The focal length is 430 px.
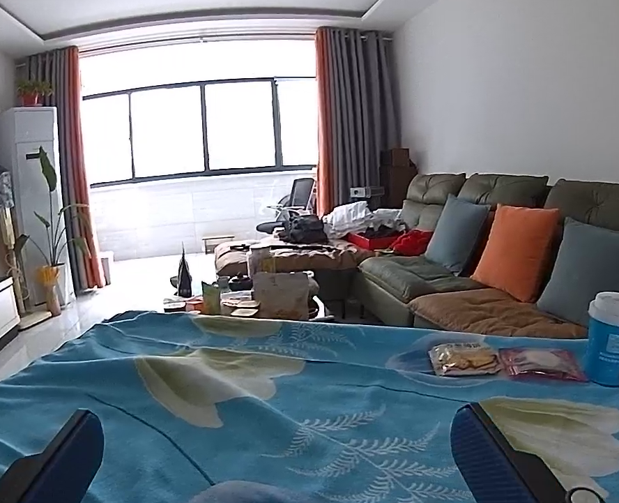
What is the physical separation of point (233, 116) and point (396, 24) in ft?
6.947

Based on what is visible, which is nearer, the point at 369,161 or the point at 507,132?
the point at 507,132

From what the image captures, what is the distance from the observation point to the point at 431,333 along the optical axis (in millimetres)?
412

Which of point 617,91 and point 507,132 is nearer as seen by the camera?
point 617,91

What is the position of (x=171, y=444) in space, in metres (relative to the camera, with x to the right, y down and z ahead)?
(-0.090, 0.126, 0.251)

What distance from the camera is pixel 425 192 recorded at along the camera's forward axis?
9.334 feet

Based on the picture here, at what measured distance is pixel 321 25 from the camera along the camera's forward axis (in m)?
3.502

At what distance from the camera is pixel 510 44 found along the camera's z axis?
2.110 m

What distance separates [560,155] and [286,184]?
343.5 centimetres

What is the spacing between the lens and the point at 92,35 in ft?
9.617

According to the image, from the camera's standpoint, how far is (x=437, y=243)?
7.352ft

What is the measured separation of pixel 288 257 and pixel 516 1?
2.026 m

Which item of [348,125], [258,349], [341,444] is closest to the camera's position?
[341,444]

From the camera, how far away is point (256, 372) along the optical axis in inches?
14.20

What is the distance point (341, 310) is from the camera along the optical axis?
2529 mm

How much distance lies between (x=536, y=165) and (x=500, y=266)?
0.727 metres

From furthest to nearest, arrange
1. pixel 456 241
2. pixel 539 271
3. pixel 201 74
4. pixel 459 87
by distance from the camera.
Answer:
pixel 201 74, pixel 459 87, pixel 456 241, pixel 539 271

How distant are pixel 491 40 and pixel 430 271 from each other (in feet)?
5.108

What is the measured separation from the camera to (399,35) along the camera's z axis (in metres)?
3.524

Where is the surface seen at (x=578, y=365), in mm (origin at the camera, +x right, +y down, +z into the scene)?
(255, 100, 335)

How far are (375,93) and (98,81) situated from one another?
281.9cm

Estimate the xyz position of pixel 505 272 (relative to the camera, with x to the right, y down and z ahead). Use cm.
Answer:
(84.0, 7.4, 170.4)

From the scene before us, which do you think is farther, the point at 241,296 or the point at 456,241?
the point at 456,241
